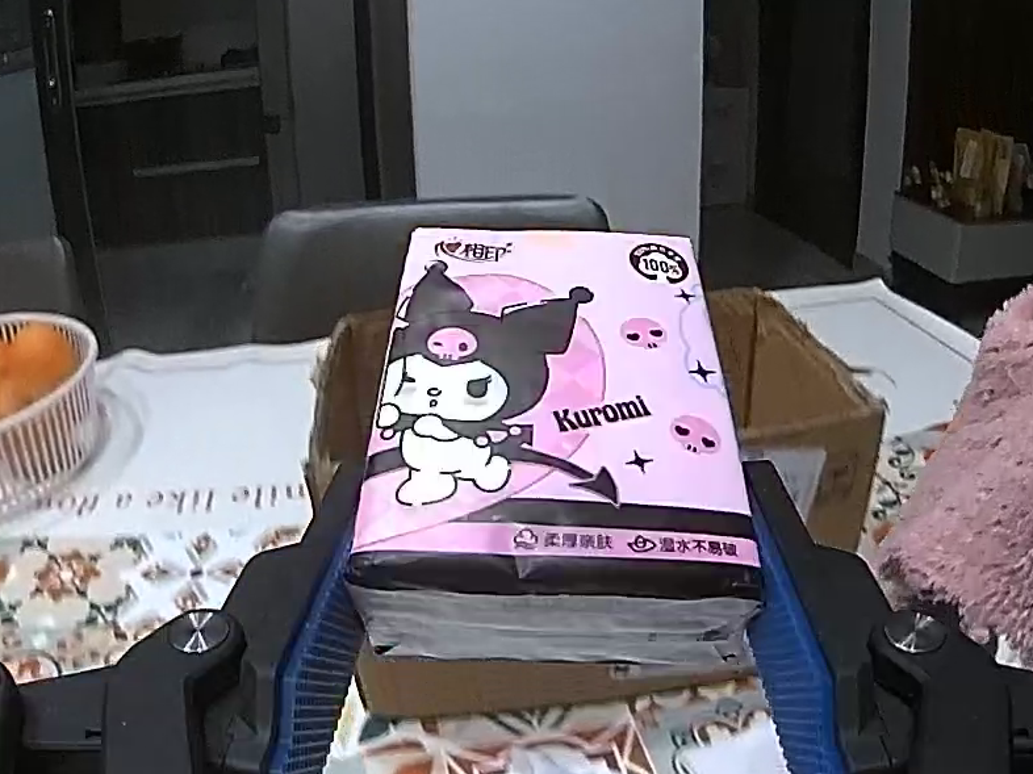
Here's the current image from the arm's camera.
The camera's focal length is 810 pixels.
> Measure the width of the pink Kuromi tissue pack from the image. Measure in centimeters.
5.0
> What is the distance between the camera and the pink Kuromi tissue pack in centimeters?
10.7
